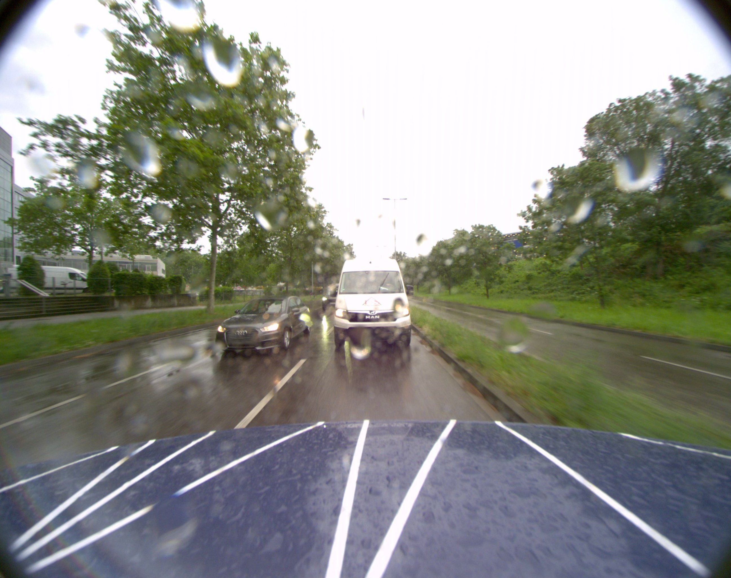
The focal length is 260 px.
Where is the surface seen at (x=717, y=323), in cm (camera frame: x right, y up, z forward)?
(1313, -118, 960)

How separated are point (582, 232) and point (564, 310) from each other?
16.5 ft

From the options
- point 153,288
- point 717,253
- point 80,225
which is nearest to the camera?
point 717,253

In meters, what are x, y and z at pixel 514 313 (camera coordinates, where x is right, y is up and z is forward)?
(9.92, -1.43, 17.26)

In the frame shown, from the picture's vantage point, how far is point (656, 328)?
364 inches

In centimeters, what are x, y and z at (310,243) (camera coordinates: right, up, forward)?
(-761, 647, 3433)

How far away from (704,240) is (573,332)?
50.6 ft

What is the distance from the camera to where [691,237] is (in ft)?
59.2

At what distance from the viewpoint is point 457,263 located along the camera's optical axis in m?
29.2

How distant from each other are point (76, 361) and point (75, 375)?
1611 mm

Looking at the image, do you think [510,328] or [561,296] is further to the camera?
[561,296]

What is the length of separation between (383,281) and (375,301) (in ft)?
7.84

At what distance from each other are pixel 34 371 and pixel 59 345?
1.86 meters

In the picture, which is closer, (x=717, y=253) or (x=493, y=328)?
(x=493, y=328)

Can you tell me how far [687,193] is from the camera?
16480mm

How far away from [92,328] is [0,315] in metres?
8.01

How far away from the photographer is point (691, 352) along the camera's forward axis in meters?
7.34

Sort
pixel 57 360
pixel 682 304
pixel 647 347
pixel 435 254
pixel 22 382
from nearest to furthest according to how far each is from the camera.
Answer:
pixel 22 382 < pixel 57 360 < pixel 647 347 < pixel 682 304 < pixel 435 254

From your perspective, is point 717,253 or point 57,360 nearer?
point 57,360

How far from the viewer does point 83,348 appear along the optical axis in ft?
23.4

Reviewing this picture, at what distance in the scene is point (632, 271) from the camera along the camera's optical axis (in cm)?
1957

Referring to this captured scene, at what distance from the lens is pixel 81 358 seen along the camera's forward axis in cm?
667

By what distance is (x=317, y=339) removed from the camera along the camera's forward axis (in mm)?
8491
